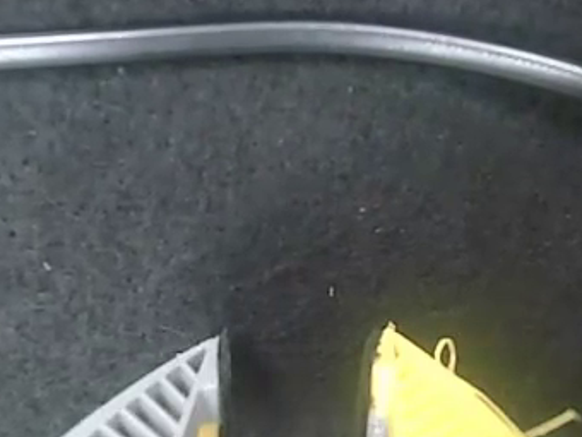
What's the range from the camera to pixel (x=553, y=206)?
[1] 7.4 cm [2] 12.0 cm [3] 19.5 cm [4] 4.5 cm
2
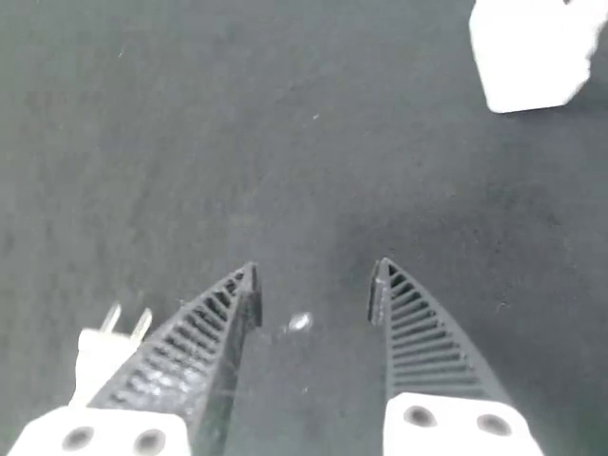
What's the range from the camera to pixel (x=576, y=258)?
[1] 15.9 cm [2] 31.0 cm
1
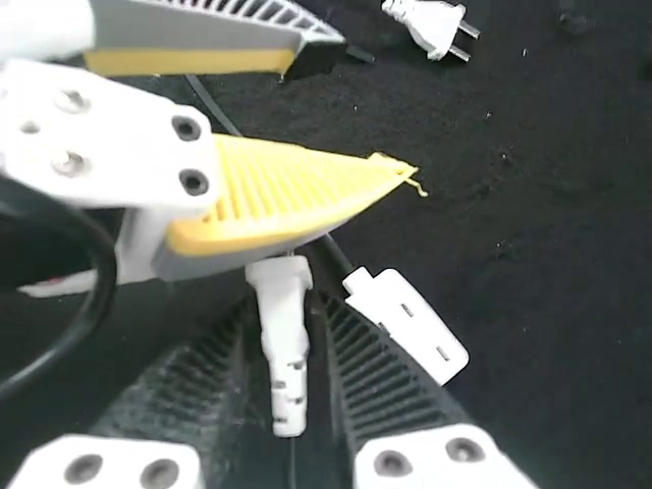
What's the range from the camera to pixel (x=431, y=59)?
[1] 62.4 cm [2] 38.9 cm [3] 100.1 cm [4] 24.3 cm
4
